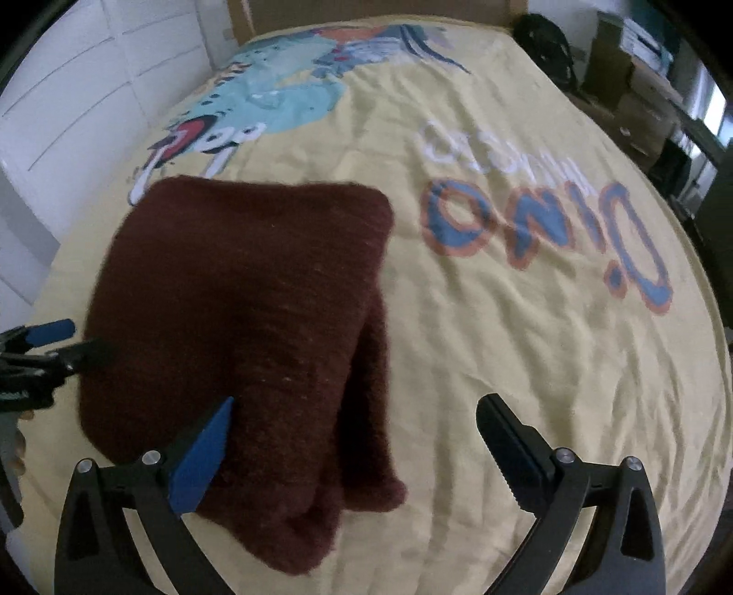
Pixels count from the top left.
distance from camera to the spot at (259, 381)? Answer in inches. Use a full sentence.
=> The spot at (259, 381) sits 4.6 in from the camera.
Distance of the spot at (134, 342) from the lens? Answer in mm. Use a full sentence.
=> Measured from the camera, the spot at (134, 342) is 131 mm away.
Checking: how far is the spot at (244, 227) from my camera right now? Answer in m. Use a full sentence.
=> The spot at (244, 227) appears at a camera distance of 0.165 m.
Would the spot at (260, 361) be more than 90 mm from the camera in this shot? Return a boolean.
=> true
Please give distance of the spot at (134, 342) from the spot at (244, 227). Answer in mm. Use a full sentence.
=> Going straight from the spot at (134, 342) to the spot at (244, 227) covers 102 mm.
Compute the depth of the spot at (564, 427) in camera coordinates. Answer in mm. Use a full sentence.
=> Relative to the camera, the spot at (564, 427) sits at a depth of 159 mm.
